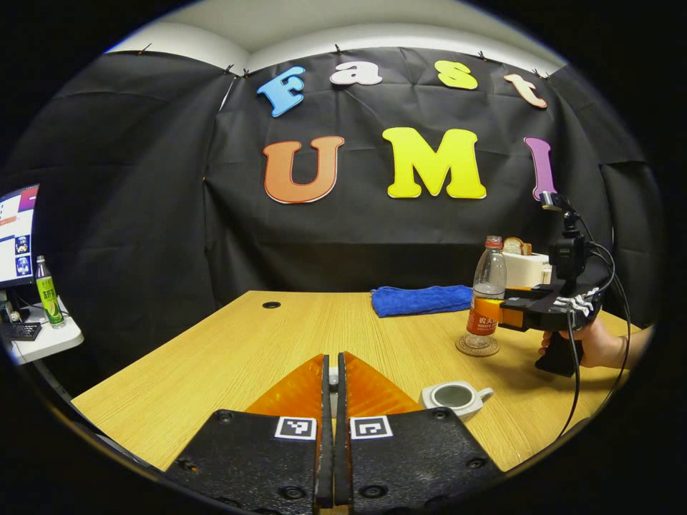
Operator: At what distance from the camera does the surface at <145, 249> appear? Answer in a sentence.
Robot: The distance from the camera to the surface at <145, 249> is 46.4cm.
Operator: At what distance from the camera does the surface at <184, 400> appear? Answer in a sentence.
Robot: The distance from the camera to the surface at <184, 400> is 16.0cm.
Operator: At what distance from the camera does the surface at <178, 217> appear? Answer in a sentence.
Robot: The distance from the camera to the surface at <178, 217> is 57.0cm.
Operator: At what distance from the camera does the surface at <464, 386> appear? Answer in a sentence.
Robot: The distance from the camera to the surface at <464, 386> is 15.6cm.
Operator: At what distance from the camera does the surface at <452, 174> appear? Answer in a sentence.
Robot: The distance from the camera to the surface at <452, 174> is 60.6cm.
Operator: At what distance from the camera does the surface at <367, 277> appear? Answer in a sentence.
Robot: The distance from the camera to the surface at <367, 277> is 67.8cm.
